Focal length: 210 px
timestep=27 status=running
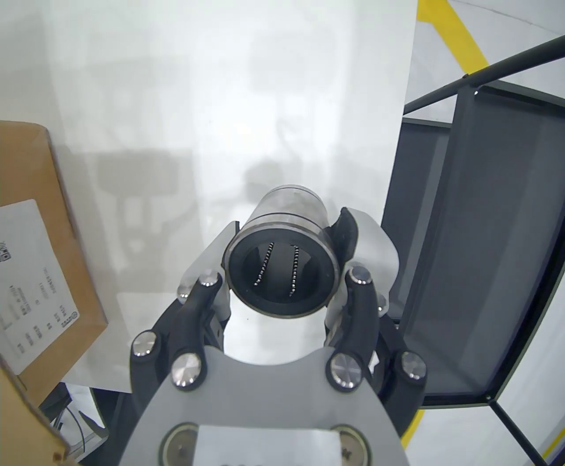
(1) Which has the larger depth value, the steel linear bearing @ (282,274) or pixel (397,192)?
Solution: pixel (397,192)
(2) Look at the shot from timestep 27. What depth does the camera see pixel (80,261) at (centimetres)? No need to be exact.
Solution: 23
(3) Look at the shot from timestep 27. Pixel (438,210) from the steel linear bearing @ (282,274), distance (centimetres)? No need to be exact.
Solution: 47
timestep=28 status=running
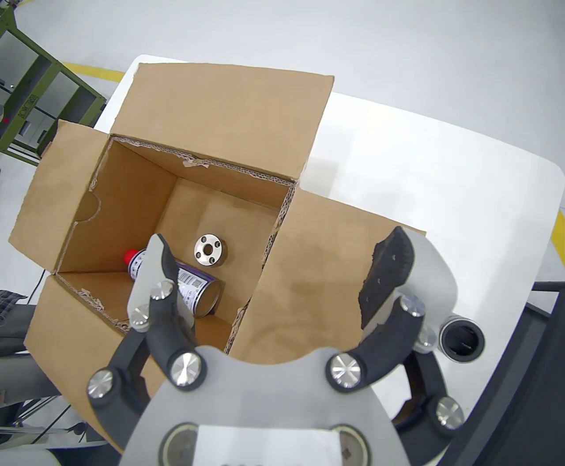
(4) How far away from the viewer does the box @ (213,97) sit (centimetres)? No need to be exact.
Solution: 26
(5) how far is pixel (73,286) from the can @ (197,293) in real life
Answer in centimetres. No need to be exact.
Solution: 17
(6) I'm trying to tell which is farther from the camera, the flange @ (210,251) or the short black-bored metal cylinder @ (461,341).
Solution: flange
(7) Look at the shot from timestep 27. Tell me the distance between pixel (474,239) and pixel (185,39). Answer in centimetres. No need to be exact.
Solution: 61
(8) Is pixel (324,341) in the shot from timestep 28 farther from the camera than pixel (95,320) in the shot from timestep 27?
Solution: no
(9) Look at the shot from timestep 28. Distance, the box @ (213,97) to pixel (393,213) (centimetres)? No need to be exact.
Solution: 31
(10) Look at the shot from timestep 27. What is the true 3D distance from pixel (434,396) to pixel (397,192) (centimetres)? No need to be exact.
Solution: 65
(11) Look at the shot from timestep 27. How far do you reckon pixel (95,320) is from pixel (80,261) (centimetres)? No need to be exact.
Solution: 7
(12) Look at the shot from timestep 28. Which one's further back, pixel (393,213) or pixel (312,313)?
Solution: pixel (393,213)
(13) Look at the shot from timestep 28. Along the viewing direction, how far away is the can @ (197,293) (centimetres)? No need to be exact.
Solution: 33
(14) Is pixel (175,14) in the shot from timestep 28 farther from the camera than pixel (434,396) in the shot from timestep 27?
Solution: yes
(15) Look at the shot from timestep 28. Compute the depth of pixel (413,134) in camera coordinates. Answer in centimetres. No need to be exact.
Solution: 34
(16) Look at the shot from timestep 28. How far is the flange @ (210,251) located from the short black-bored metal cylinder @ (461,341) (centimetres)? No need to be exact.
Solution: 39
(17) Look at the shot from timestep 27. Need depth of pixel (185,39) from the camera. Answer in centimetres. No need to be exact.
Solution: 16
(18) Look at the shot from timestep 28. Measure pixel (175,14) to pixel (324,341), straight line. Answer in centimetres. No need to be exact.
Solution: 251
